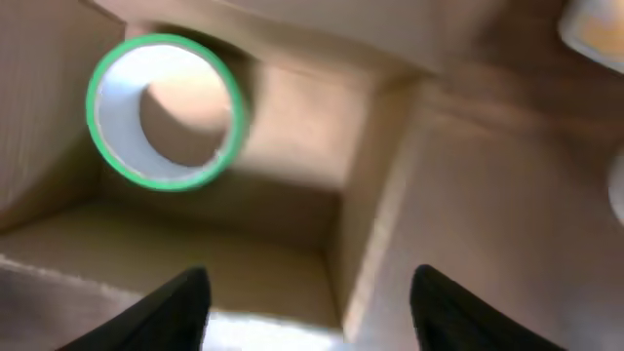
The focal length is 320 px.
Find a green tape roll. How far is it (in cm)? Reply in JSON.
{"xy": [146, 58], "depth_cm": 19.7}
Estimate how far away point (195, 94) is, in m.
0.231
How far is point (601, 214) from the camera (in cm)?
25.9
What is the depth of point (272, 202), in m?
0.247
